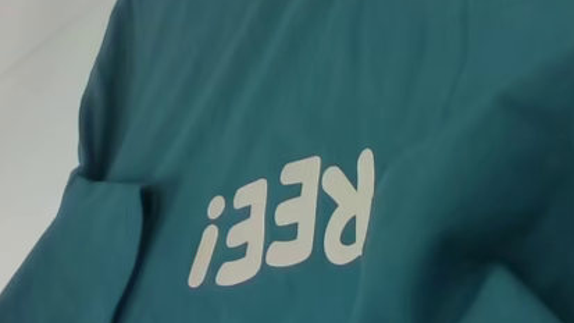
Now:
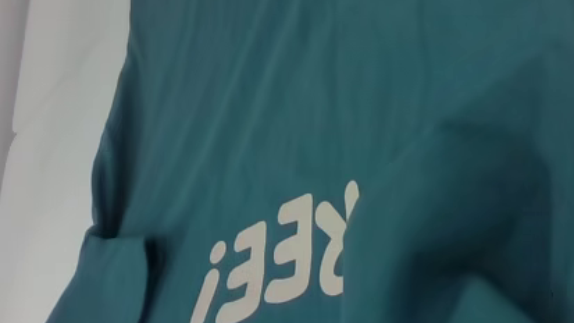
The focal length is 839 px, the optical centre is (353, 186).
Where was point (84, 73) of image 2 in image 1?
[54, 56]
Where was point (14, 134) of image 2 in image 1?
out of view
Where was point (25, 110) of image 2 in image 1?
out of view
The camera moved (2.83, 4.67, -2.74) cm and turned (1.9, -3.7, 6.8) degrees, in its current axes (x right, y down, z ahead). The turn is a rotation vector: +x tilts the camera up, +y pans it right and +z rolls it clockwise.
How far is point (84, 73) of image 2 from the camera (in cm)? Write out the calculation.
In image 1: (54, 56)
Lens distortion: small
Without the rotation = (54, 56) rotated by (-1.9, 3.7, -6.8) degrees = (103, 119)
Shift in y = 119 - 73 = 46 px
Pixels from centre = 119 - 186 = -67 px
Depth = (focal length * move down - pixels from centre * move ahead) / shift = (839 * 4.67 - (-67) * (-2.74)) / 46 = (3918.13 - 183.58) / 46 = 3734.55 / 46 = 81.2 cm
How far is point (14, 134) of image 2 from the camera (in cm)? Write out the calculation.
In image 1: out of view, so can't triangulate
Depth ~ 99.2 cm
